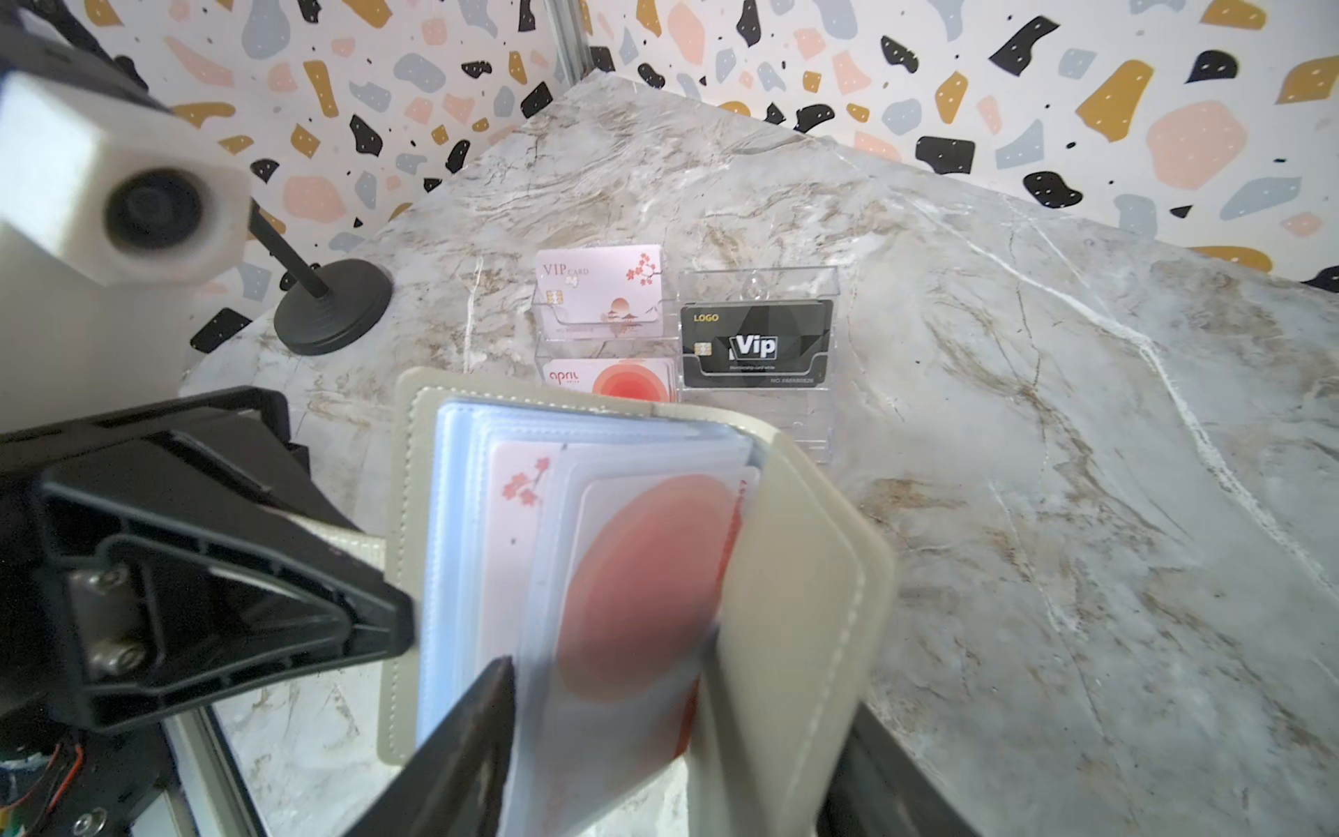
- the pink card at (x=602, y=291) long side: 90 mm.
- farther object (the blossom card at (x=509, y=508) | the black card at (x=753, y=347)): The black card.
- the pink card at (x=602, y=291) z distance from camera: 317 mm.
